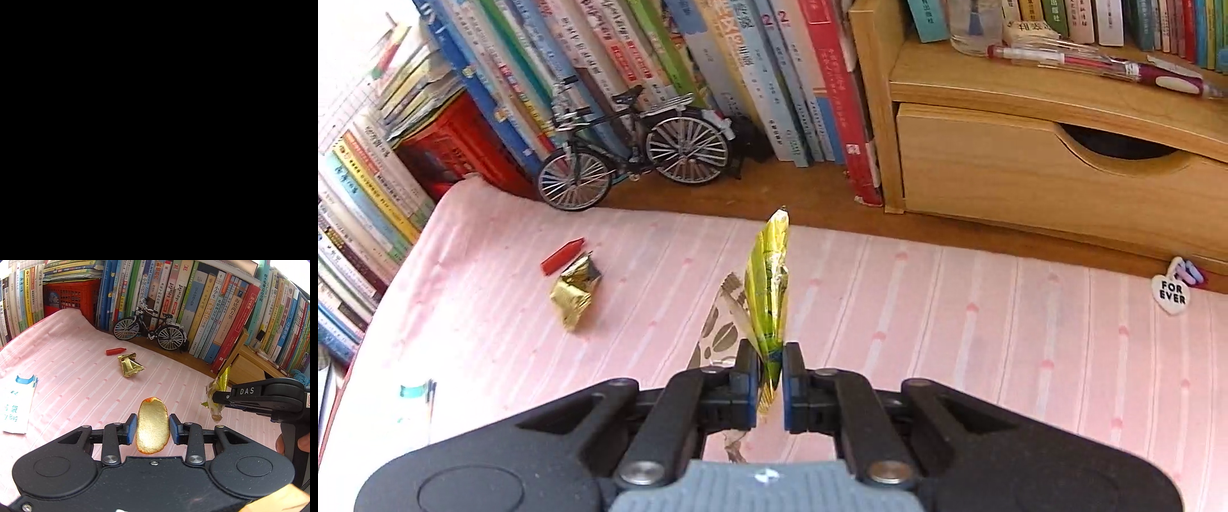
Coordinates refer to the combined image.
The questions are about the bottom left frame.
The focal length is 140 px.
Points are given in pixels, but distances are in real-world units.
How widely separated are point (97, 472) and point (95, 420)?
0.167 meters

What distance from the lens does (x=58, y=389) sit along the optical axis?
0.221 m

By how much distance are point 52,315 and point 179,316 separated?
0.338 m

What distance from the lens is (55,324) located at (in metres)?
0.294

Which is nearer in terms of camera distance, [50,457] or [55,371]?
[50,457]

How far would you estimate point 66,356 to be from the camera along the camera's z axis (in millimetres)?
276

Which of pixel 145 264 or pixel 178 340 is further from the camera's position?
pixel 178 340

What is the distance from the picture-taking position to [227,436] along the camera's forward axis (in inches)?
3.38

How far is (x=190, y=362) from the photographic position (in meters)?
0.353

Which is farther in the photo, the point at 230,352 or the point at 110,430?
the point at 230,352

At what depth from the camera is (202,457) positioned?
6.1cm

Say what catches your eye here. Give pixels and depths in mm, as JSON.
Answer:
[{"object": "red crate", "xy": [72, 299], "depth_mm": 319}, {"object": "model bicycle", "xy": [151, 328], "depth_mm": 360}, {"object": "crumpled gold wrapper", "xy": [131, 365], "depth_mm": 267}, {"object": "pink striped cloth", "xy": [77, 380], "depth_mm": 244}, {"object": "small red cap", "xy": [116, 351], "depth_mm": 309}]

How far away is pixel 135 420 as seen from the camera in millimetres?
133

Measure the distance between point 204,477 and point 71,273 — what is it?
1.521 ft

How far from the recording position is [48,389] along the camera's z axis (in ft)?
0.702

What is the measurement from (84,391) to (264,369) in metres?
0.387

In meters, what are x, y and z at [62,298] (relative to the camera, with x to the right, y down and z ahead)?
(-0.283, -0.260, 0.327)

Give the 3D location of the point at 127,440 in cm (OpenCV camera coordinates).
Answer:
(-2.0, 4.3, 9.9)
